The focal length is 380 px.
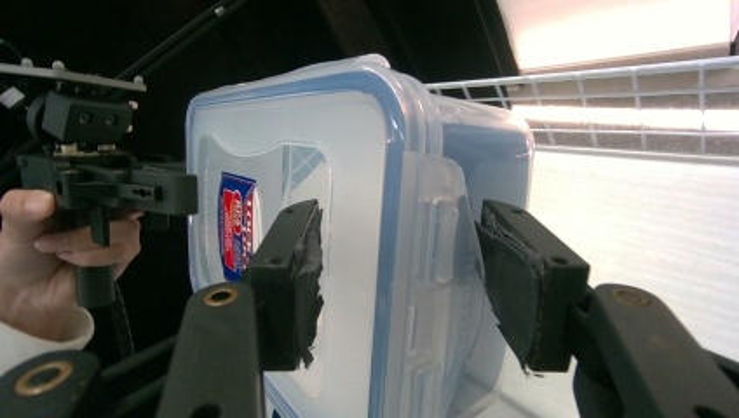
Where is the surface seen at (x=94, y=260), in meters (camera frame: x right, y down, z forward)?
(-0.190, 0.036, 0.260)

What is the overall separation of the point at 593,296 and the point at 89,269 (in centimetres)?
30.9

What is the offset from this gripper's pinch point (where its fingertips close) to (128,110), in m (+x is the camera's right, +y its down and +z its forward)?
(-0.180, -0.076, 0.155)

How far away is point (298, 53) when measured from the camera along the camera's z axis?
1.280m

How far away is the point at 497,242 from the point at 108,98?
0.932 ft

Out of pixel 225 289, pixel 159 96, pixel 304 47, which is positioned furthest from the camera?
pixel 304 47

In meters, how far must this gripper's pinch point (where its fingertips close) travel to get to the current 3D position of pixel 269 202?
0.074

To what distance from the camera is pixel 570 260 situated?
0.072 metres

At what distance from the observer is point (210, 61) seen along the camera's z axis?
111.0 centimetres

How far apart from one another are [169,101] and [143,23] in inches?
8.30

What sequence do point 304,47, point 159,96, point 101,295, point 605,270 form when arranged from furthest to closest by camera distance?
point 304,47, point 159,96, point 605,270, point 101,295

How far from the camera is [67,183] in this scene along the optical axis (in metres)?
0.224

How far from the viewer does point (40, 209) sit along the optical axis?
234mm

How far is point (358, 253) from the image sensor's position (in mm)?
93

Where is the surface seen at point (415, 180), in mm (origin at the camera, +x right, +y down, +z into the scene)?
(10, -6, 82)

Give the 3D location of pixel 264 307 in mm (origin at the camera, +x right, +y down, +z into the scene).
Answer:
(-19, 18, 70)

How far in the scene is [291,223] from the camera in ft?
0.295

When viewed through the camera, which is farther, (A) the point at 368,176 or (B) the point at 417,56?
(B) the point at 417,56

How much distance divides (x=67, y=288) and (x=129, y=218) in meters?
0.067

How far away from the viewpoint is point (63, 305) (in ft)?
0.919

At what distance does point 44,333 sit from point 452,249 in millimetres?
345

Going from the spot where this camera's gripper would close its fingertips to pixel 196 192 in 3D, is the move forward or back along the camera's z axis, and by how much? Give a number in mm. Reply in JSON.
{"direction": "forward", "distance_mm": 117}

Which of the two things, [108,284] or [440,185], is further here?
[108,284]

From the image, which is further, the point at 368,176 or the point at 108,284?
the point at 108,284

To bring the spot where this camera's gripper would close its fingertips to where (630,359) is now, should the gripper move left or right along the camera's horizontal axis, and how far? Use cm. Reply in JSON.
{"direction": "right", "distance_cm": 2.8}

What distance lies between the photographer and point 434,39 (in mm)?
1309

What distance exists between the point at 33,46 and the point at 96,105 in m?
0.973
